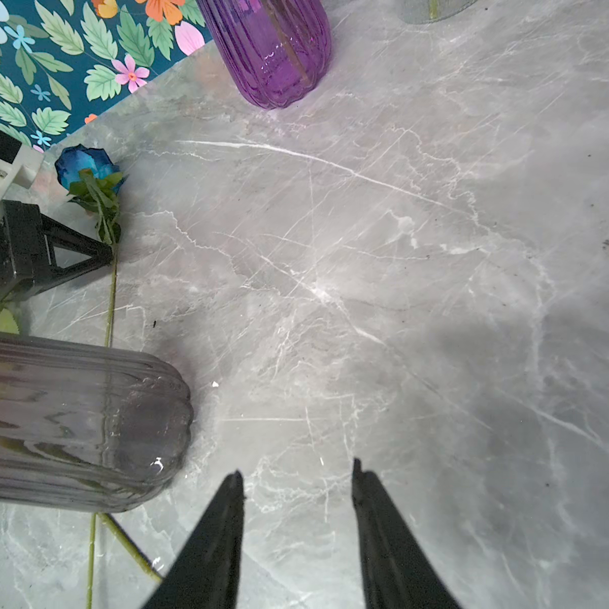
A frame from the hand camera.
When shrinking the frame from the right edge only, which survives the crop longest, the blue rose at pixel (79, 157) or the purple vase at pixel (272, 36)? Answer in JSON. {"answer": "the blue rose"}
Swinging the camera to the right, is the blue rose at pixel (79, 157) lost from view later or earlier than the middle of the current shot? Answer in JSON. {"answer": "earlier"}
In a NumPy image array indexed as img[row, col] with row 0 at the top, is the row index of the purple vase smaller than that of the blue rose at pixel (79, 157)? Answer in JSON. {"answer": "yes"}
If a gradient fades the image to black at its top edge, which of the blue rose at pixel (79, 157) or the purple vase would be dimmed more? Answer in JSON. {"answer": "the purple vase"}
